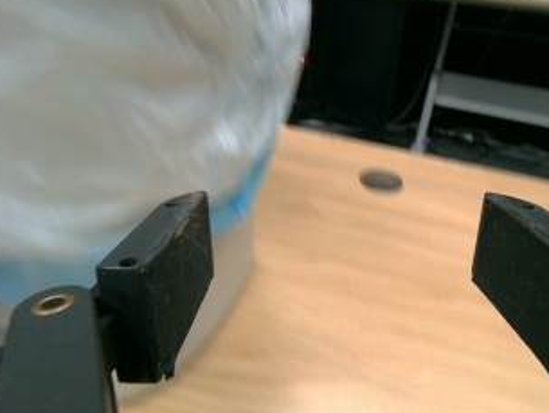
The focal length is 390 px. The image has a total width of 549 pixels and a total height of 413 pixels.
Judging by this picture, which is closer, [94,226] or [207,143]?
[94,226]

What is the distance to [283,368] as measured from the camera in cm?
25.4

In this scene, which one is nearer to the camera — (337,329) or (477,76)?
(337,329)

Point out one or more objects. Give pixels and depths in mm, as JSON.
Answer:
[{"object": "bagged bin", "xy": [92, 123], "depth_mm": 138}]

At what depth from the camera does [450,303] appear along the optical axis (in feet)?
0.96

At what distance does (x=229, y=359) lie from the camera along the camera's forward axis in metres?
0.26

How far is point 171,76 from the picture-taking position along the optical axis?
154 millimetres

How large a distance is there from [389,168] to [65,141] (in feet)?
1.26

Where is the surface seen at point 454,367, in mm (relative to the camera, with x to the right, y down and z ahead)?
(119, 106, 249)

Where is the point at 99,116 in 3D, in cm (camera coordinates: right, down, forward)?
(-5.9, -3.1, 13.9)

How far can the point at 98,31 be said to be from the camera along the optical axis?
128 mm

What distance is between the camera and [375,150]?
495 mm

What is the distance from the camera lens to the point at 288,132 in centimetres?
53.6

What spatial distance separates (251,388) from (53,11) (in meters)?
0.21

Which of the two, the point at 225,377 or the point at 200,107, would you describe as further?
the point at 225,377

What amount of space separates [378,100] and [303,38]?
1.52 m

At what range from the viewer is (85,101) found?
0.439 ft

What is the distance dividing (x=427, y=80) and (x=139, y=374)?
1967 millimetres
